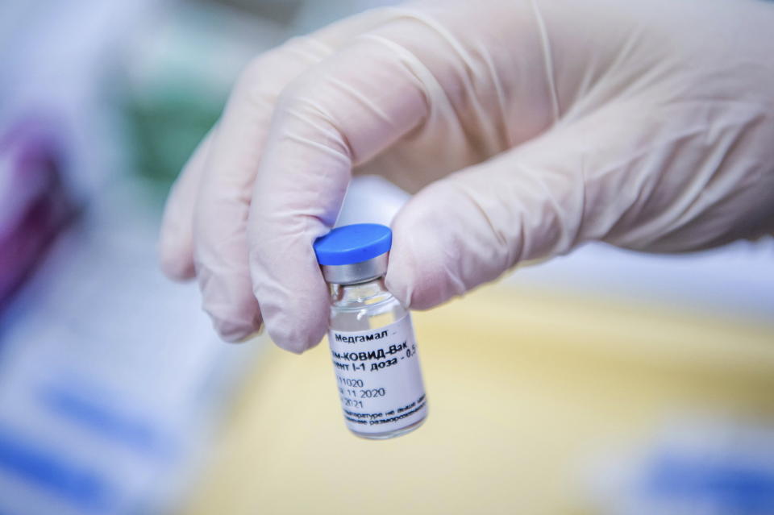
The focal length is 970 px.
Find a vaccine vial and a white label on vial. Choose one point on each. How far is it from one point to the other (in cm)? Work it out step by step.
Vaccine vial: pixel (369, 334), depth ≈ 17.1 cm
White label on vial: pixel (379, 377), depth ≈ 17.3 cm
Difference in the image plane ≈ 0.8 cm
Depth difference = 17.3 - 17.1 = 0.2 cm
Straight-line distance = √(difference in the image plane² + depth difference²) = √(0.8² + 0.2²) = 0.8 cm
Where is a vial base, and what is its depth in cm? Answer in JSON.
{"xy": [392, 432], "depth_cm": 17.8}
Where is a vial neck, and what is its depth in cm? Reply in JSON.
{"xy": [360, 292], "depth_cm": 18.4}
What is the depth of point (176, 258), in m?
0.218
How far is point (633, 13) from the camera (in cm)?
19.5
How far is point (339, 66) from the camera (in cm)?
19.3
